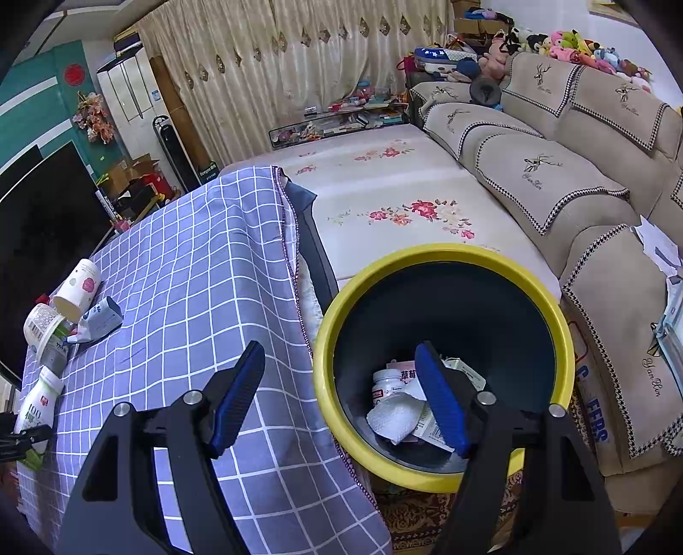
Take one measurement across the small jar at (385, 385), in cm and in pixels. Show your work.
Real size ≈ 3.9 cm
Edge pixels: (371, 390), (401, 381)
Size in the image = √((401 - 371)² + (390 - 381)²) = 31 px
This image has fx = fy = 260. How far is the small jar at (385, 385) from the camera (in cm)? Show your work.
Depth = focal length × real size / size in the image = 260 × 3.9 / 31 = 32.7 cm
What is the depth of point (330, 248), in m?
1.002
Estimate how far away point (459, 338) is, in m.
0.314
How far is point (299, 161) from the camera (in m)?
1.731
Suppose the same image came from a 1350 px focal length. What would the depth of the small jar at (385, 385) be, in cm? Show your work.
Depth = focal length × real size / size in the image = 1350 × 3.9 / 31 = 169.8 cm
